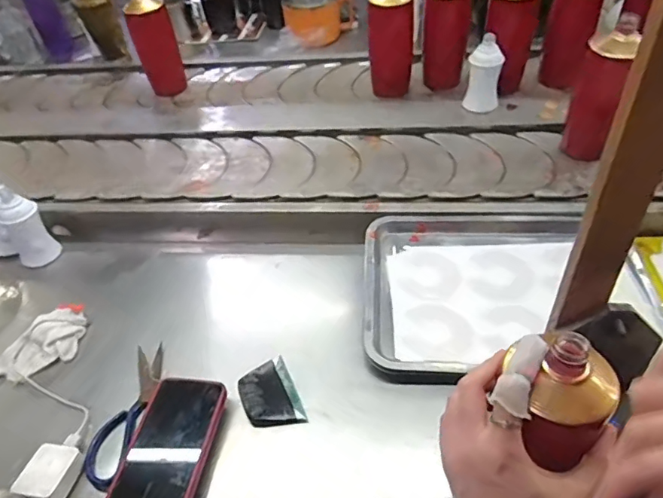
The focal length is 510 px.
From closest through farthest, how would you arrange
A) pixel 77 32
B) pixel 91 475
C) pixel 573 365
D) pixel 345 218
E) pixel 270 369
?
1. pixel 573 365
2. pixel 91 475
3. pixel 270 369
4. pixel 345 218
5. pixel 77 32

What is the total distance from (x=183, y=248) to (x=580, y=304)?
60.5cm

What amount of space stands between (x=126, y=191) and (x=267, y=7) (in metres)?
0.764

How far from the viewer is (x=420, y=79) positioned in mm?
1086

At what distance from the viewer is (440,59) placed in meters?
1.047

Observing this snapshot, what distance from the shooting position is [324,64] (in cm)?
113.6

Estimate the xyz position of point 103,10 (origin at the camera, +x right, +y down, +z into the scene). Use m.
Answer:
(-0.529, -0.547, 1.218)

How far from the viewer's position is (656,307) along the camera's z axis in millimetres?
606

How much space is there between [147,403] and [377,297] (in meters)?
0.295

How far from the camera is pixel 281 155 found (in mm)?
902

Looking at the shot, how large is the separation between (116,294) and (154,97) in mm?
547

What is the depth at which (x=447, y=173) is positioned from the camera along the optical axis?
0.821 metres

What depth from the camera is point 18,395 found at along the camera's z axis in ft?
1.935

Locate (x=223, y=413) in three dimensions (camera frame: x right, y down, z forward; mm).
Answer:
(-120, 182, 551)

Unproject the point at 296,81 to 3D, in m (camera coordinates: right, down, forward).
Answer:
(-0.074, -0.346, 1.095)

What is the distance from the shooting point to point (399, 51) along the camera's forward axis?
1.005 metres

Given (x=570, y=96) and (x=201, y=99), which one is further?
(x=201, y=99)

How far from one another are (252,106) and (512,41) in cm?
49.5

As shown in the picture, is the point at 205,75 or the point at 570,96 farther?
the point at 205,75

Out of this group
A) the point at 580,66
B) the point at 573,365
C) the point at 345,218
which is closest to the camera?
the point at 573,365

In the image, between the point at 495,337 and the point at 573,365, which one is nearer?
the point at 573,365

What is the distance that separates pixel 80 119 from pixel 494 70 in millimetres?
800

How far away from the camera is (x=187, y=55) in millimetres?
1384
